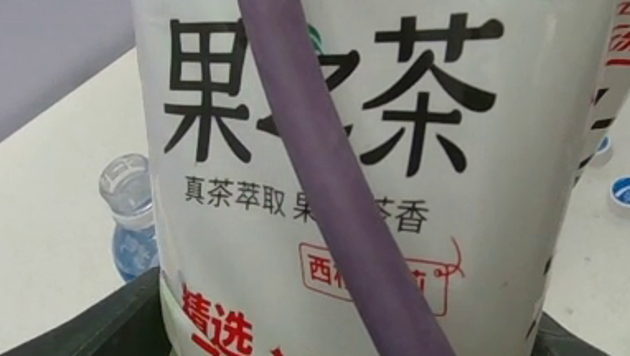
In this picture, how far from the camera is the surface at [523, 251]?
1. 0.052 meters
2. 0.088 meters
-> 2
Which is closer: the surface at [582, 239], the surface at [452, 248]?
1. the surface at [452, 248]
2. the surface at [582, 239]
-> 1
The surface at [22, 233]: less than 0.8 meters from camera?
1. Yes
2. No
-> 1
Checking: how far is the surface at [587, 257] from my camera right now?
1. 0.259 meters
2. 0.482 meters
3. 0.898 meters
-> 2
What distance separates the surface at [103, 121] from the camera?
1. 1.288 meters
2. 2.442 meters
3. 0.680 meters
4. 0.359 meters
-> 3
